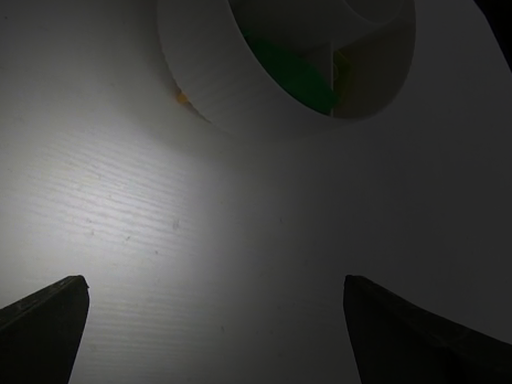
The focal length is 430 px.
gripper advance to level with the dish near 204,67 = 13.7 cm
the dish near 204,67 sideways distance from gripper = Left: 0.7 cm
